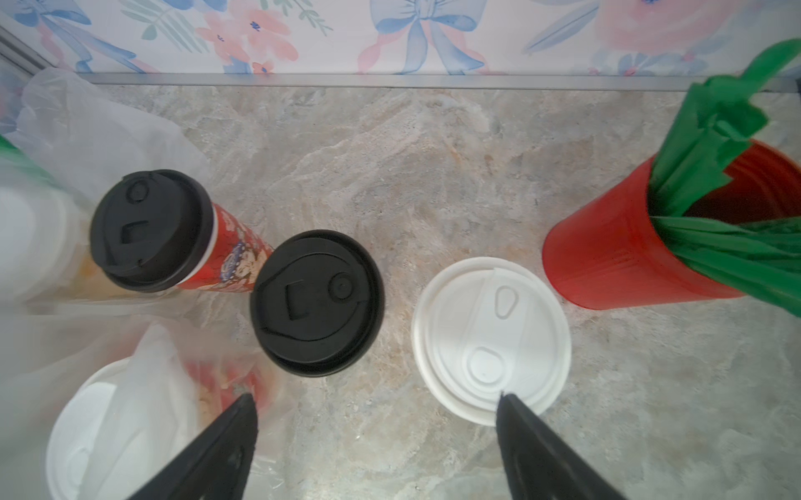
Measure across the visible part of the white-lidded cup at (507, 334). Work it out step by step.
True span ≈ 8.8 cm
Endpoints: (414, 359), (566, 320)
Apparent span = √((566 - 414)² + (359 - 320)²) = 157 px
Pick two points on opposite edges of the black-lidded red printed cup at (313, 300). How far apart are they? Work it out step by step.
True span ≈ 8.5 cm
Endpoints: (264, 263), (371, 344)
Apparent span = √((371 - 264)² + (344 - 263)²) = 134 px
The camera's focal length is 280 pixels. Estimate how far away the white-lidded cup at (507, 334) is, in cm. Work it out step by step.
Distance = focal length × true span / apparent span = 280 × 8.8 / 157 = 15.7 cm
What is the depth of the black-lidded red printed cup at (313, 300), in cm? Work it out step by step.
Distance = focal length × true span / apparent span = 280 × 8.5 / 134 = 17.8 cm
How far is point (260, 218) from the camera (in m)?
0.395
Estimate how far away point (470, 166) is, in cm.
38.3
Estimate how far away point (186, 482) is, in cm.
6.2
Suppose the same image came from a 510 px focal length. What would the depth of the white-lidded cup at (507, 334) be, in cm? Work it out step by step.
Distance = focal length × true span / apparent span = 510 × 8.8 / 157 = 28.6 cm
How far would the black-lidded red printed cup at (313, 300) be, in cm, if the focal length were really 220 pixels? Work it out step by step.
Distance = focal length × true span / apparent span = 220 × 8.5 / 134 = 14.0 cm
